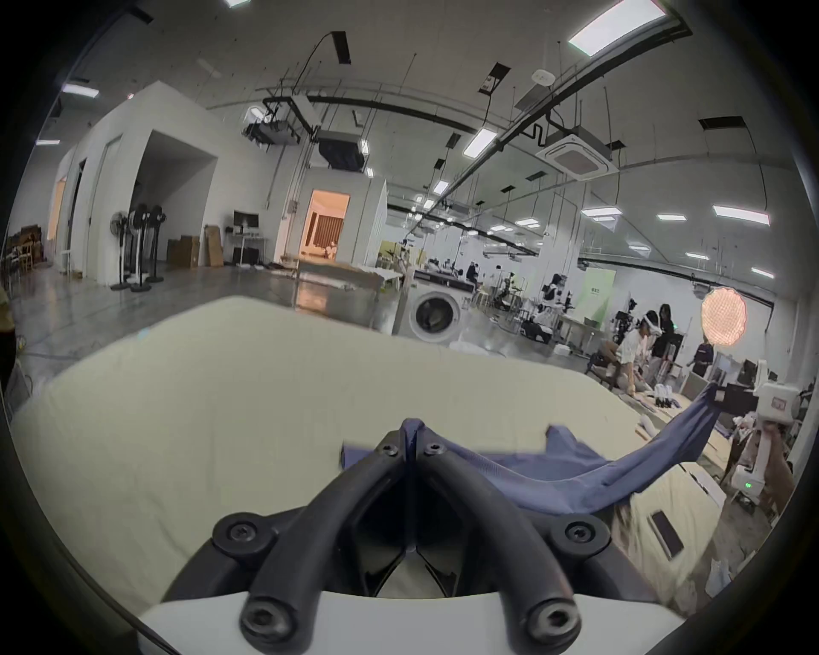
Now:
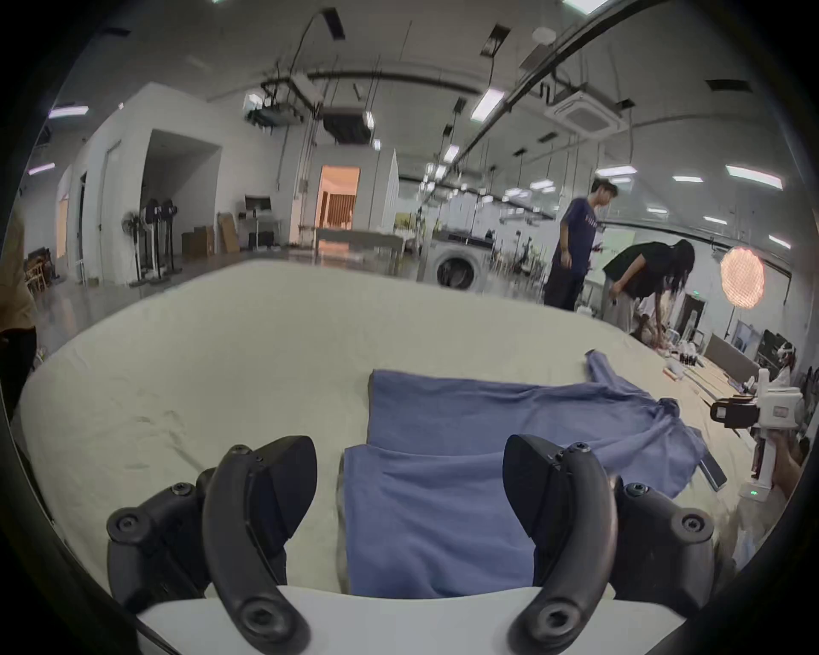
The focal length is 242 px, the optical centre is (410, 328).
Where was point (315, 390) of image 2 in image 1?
[285, 485]
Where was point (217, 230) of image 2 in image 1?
[203, 242]
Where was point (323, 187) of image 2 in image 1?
[312, 209]
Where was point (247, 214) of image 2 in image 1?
[234, 229]
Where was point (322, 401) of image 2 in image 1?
[291, 498]
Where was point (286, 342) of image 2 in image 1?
[256, 422]
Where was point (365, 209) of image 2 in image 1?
[351, 235]
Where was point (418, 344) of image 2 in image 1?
[386, 426]
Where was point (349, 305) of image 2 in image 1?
[321, 371]
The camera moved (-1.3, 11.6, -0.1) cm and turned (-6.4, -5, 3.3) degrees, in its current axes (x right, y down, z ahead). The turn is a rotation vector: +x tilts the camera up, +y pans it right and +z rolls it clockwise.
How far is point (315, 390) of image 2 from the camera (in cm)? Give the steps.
In image 1: (285, 485)
Lens distortion: too large to triangulate
Depth: about 30.3 cm
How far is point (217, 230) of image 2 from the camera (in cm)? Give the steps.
In image 1: (203, 242)
Lens distortion: too large to triangulate
Depth: about 373.2 cm
